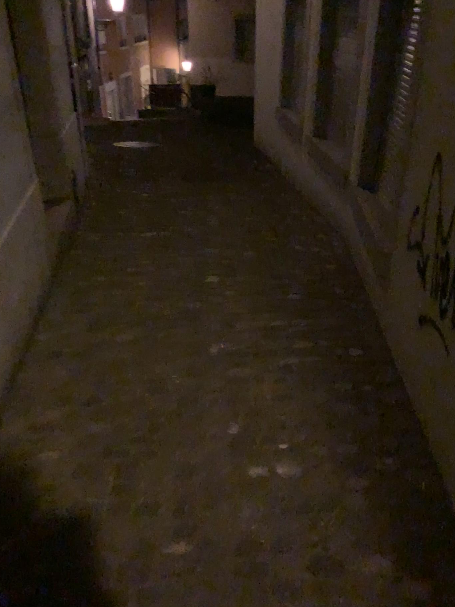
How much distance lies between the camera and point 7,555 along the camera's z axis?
1.53 metres

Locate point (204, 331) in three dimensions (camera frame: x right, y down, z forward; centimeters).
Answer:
(-12, 14, 272)

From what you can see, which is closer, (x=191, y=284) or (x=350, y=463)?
(x=350, y=463)

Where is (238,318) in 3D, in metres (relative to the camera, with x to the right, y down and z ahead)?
(0.06, 0.08, 2.84)

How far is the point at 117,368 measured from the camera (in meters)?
2.40

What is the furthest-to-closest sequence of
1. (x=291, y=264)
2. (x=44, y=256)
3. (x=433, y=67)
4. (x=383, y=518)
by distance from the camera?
(x=291, y=264)
(x=44, y=256)
(x=433, y=67)
(x=383, y=518)

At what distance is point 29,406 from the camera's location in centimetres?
214

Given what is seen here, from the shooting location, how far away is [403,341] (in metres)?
2.14

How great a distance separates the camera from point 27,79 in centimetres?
359

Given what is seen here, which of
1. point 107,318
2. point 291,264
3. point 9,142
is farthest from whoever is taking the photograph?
point 291,264

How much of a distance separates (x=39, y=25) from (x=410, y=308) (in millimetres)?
3266

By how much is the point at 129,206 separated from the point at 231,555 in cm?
378

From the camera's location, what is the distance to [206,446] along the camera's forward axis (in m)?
1.94

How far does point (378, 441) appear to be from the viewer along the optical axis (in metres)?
1.93

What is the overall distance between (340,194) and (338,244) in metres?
0.42

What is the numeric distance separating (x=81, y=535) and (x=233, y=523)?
0.45 meters

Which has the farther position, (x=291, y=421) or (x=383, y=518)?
(x=291, y=421)

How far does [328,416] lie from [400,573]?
69 cm

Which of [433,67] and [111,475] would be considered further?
[433,67]

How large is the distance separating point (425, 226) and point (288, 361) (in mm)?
833

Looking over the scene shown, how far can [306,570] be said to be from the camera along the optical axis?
4.81 ft

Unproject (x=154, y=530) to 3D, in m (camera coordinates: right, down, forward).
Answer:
(-0.22, 0.68, 1.60)

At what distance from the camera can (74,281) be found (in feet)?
10.8
